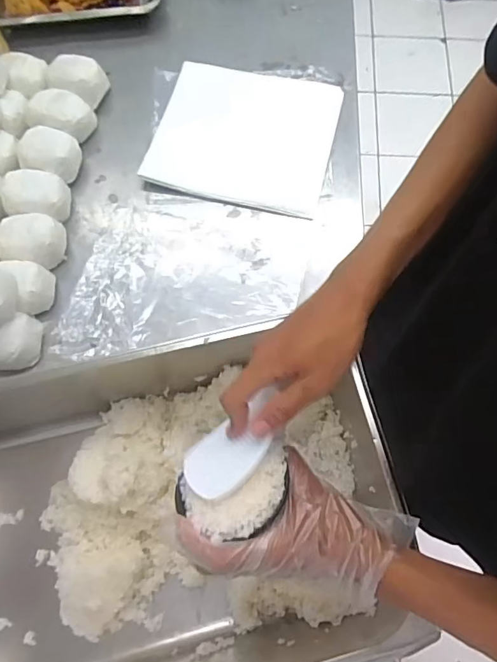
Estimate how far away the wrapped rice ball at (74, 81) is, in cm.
76.3
